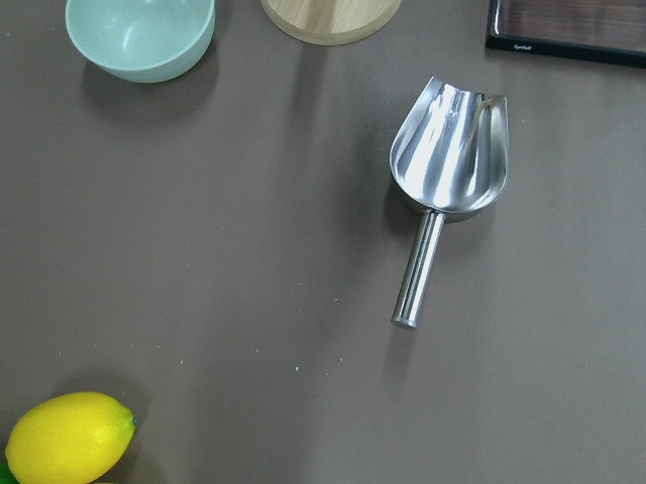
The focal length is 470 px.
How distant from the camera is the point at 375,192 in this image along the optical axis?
423 millimetres

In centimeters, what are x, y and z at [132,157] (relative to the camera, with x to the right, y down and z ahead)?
(-18.1, -7.8, 44.1)

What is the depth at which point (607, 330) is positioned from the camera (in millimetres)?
386

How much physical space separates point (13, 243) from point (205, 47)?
25.3cm

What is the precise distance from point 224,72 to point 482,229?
288 mm

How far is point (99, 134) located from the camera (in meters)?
0.45

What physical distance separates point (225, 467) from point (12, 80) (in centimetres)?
42.5

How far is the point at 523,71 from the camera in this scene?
0.45 meters

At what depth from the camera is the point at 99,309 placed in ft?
1.34

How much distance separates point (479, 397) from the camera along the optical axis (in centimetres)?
37.8

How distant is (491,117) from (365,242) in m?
0.15

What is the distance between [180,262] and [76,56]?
0.24m

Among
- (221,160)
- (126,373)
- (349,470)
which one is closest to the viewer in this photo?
(349,470)

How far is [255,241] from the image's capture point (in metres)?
0.42

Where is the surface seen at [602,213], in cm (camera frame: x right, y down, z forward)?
(24.4, -2.4, 41.0)

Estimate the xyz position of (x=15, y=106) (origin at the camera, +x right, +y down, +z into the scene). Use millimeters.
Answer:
(-305, -133, 459)

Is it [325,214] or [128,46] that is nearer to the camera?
[325,214]

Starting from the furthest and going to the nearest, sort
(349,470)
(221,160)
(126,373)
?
(221,160), (126,373), (349,470)

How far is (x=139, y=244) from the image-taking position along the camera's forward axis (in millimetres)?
420

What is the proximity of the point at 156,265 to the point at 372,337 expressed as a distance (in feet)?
0.66

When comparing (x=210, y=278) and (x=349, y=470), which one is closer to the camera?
(x=349, y=470)

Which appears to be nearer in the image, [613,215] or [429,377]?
[429,377]

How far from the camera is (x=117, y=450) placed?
34.7 cm
